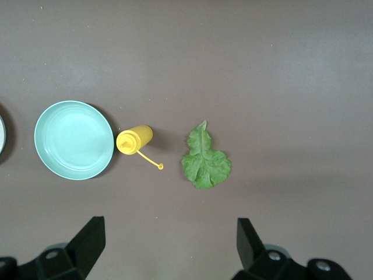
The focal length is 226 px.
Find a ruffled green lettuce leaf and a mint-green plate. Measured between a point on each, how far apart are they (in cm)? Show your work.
Ruffled green lettuce leaf: pixel (205, 158), depth ≈ 56.0 cm
Mint-green plate: pixel (74, 140), depth ≈ 56.8 cm
Gap in the image plane ≈ 33.5 cm
Depth gap = 56.8 − 56.0 = 0.8 cm
Distance = √(gap in the image plane² + depth gap²) = √(33.5² + 0.8²) = 33.5 cm
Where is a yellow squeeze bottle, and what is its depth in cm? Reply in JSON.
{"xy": [133, 140], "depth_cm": 41.9}
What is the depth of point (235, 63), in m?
0.531
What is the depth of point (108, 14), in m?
0.522
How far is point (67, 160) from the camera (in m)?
0.576
